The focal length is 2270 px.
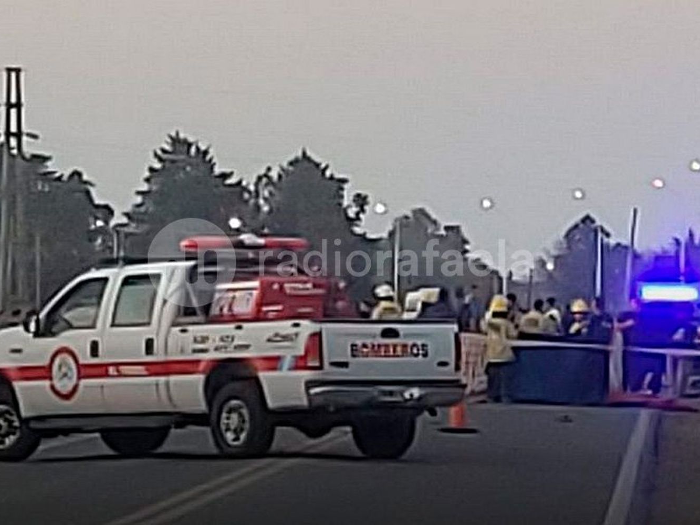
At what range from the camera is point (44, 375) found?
23049 millimetres

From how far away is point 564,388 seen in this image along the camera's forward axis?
111 ft

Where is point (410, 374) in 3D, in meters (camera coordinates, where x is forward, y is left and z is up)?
(22.55, -0.61, -1.11)

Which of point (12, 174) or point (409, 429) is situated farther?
point (12, 174)

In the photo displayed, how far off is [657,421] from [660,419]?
1.73 ft

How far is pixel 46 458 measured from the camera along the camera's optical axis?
23237 millimetres

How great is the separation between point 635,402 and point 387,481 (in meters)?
14.2

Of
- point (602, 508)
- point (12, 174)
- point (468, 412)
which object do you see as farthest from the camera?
point (12, 174)

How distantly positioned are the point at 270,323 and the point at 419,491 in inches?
161

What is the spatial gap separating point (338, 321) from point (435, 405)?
53.0 inches

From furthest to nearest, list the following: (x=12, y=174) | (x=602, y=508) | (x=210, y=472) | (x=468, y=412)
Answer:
(x=12, y=174) > (x=468, y=412) > (x=210, y=472) > (x=602, y=508)

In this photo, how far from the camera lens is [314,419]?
22.7 meters

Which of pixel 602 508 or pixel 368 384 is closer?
pixel 602 508

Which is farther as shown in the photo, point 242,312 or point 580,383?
point 580,383

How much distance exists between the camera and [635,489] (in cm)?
1881

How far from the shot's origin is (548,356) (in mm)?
34013

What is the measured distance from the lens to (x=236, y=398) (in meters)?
22.2

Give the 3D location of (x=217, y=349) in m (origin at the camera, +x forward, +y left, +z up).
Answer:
(22.46, 1.31, -0.86)

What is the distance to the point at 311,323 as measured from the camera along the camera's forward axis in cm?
2198

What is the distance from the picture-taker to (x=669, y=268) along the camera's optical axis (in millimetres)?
44871

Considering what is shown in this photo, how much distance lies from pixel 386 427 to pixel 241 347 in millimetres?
1861

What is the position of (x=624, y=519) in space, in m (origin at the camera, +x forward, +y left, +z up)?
(16.06, -1.94, -1.82)

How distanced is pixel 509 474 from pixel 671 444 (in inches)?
193
